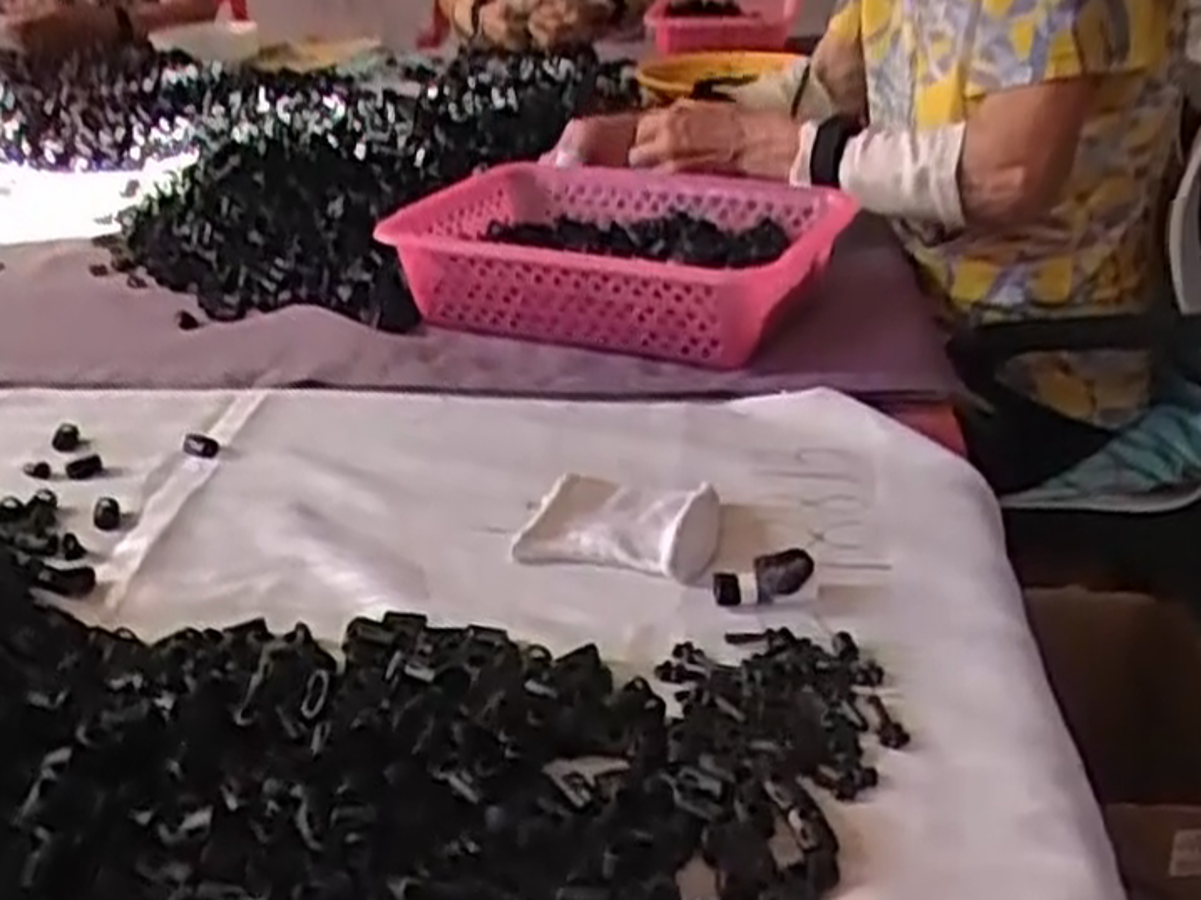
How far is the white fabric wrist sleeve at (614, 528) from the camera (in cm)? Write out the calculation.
Endpoints: (525, 523), (717, 549)
Actual size ~ 9.6 cm
Size in pixels = sqrt((717 - 525)**2 + (549 - 523)**2) = 194 px
Focal length ~ 1280 px
Depth = focal length * actual size / size in pixels = 1280 * 9.6 / 194 = 63.3 cm
